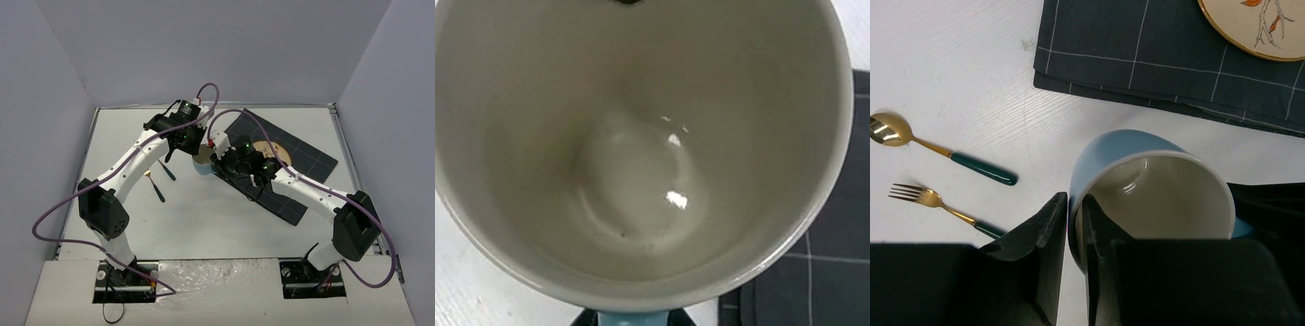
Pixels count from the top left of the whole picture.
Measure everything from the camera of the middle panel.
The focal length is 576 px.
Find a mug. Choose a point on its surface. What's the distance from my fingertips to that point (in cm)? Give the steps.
Where the fingertips would meet: at (633, 315), depth ≈ 14.9 cm
Mug: at (611, 79), depth ≈ 15.0 cm
Ahead = object depth - fingertip depth = 15.0 - 14.9 = 0.1 cm
Right of the fingertips ≈ -0.6 cm
Down from the fingertips ≈ -6.1 cm
Straight-line distance = √(ahead² + right² + down²) = √(0.1² + (-0.6)² + (-6.1)²) = 6.1 cm
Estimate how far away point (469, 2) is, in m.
0.108
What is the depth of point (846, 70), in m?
0.107
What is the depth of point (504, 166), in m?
0.128
